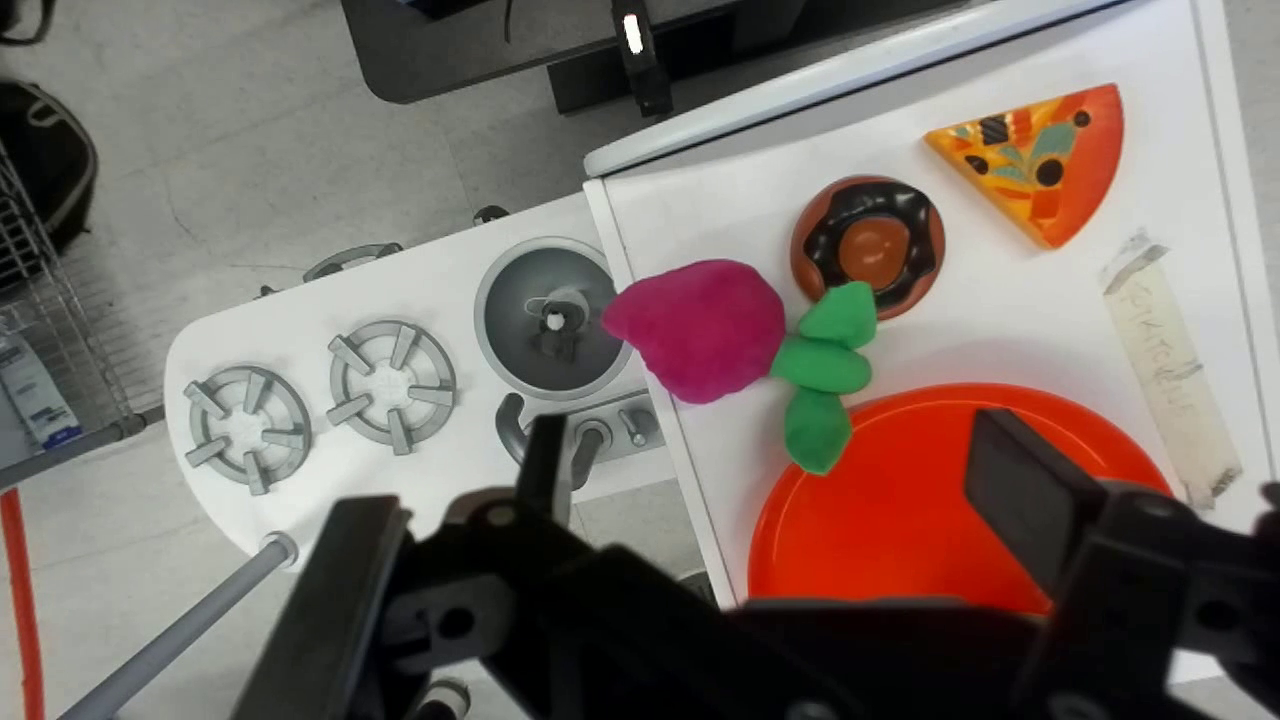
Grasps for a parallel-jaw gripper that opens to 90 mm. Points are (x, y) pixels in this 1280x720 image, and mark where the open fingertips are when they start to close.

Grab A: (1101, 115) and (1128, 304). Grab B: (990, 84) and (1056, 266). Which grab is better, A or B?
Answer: B

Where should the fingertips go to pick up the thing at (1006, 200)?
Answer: [[1027, 279], [1040, 60]]

